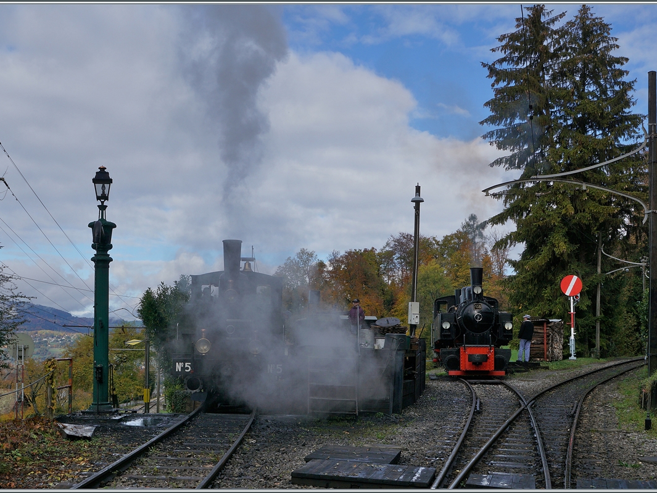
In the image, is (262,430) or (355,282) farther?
(355,282)

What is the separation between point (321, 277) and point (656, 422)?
29.3 metres

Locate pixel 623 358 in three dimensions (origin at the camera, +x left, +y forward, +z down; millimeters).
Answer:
(-12700, 24854, 4828)

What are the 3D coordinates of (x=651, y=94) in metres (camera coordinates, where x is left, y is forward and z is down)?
(-6.87, 12.28, -3.22)

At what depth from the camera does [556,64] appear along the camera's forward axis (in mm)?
27482

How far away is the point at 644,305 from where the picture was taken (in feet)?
57.9

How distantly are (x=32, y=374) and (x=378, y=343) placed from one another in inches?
1794

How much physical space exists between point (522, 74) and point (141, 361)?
50.0 m

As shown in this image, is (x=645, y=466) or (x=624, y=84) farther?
(x=624, y=84)

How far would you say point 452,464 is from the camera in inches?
283

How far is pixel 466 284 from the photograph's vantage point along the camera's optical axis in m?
43.9

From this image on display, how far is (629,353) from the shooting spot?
112ft

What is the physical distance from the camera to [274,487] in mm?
6365

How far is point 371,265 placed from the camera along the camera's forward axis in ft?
148

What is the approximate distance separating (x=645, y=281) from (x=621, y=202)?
3983 millimetres

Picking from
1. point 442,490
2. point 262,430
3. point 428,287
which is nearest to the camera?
point 442,490

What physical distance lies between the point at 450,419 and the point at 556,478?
4.15 metres

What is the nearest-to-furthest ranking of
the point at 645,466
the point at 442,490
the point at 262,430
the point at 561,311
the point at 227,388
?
the point at 442,490 → the point at 645,466 → the point at 262,430 → the point at 227,388 → the point at 561,311

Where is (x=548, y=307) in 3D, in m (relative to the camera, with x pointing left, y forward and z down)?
(-10.31, 27.17, 2.87)

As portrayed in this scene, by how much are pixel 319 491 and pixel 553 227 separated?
24.5 metres

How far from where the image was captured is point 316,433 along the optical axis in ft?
30.9

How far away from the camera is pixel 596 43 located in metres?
27.4
